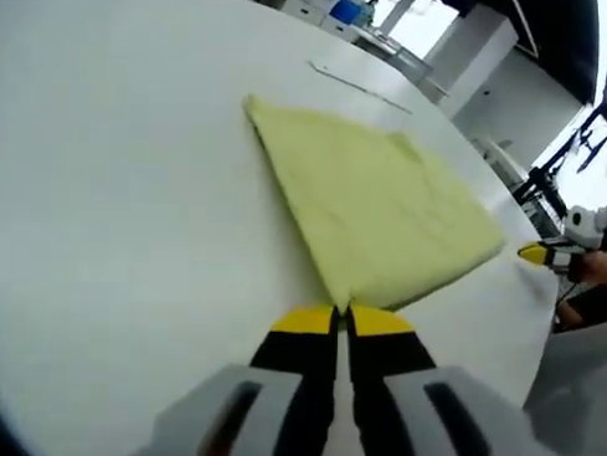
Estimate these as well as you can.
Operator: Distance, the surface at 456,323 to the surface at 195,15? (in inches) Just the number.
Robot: 23.8
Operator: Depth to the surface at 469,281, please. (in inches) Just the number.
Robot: 9.2
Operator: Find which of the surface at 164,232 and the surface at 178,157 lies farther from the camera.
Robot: surface at 178,157
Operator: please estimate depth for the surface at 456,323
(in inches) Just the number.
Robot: 7.3
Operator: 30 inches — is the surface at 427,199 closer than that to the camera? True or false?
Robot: true
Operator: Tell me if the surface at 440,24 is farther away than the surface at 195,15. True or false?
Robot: true
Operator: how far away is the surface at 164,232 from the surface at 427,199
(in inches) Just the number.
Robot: 10.6
